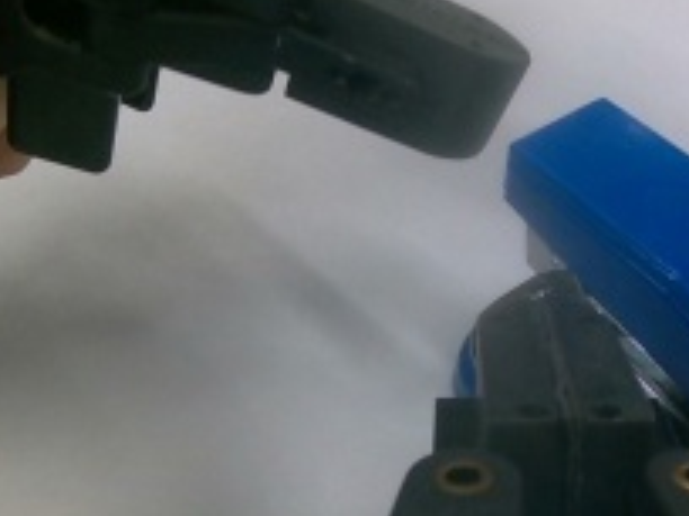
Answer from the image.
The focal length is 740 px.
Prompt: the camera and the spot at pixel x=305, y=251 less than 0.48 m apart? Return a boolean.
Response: true

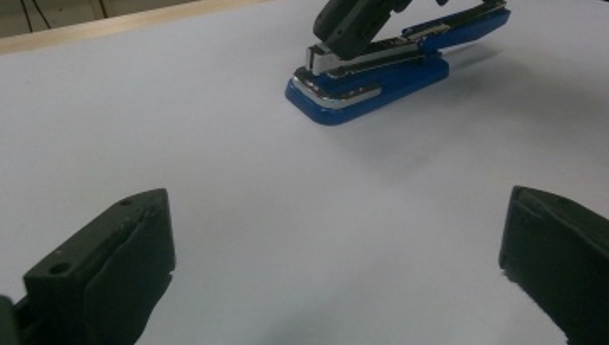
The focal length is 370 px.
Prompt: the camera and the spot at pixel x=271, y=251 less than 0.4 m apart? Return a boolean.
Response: true

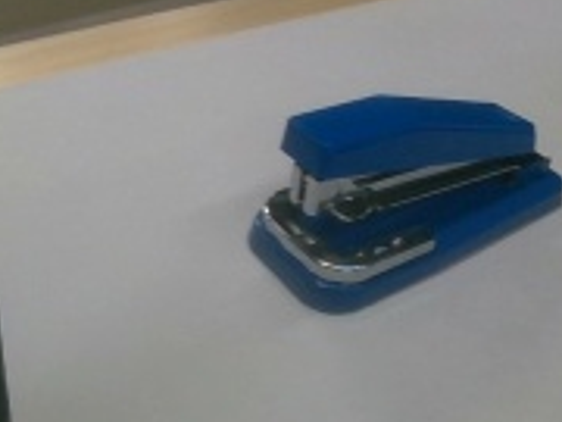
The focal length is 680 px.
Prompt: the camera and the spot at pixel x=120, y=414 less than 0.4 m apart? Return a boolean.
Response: true

